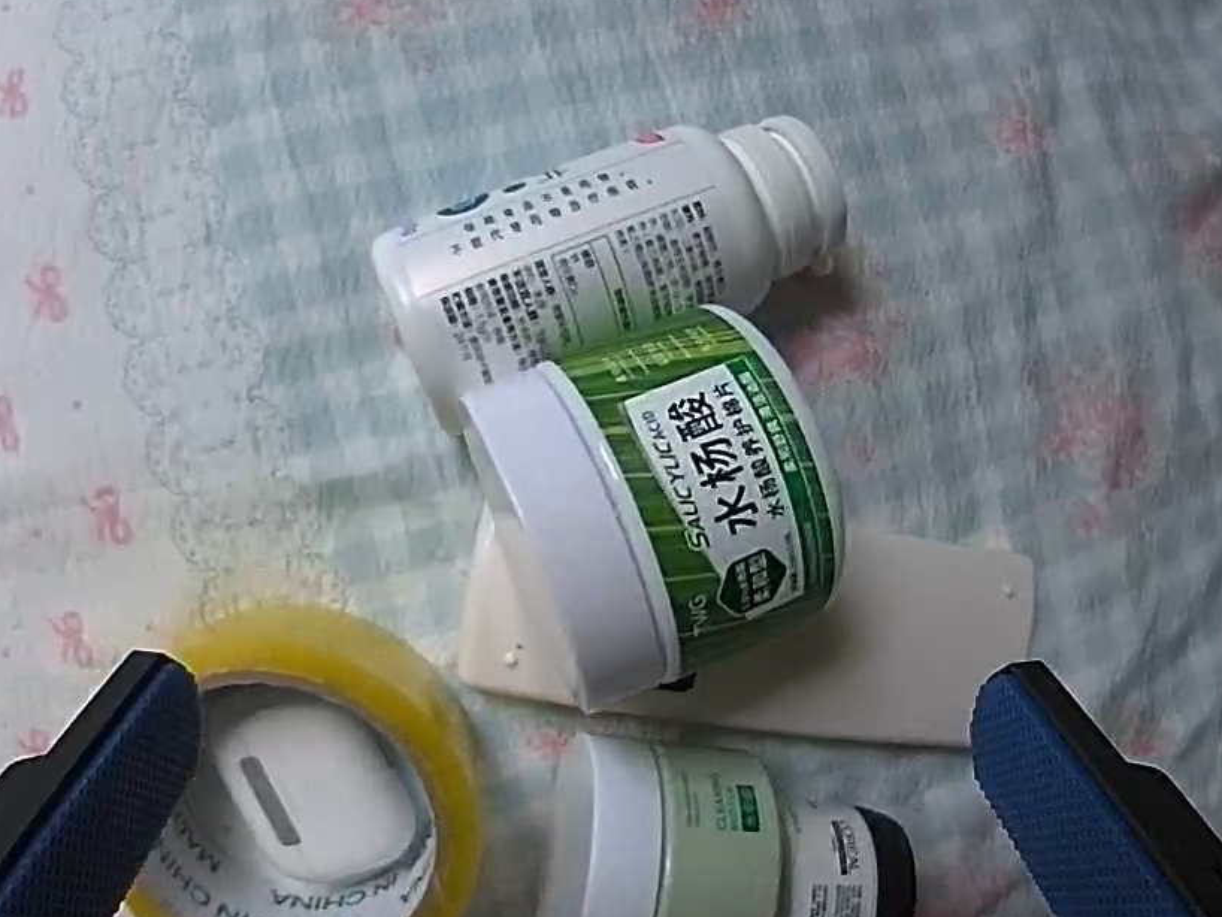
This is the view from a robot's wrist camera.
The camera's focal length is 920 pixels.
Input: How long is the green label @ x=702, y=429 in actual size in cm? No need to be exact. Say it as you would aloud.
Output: Six centimetres
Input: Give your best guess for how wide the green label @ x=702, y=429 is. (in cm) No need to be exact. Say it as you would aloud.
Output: Three centimetres
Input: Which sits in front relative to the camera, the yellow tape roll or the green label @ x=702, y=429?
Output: The green label
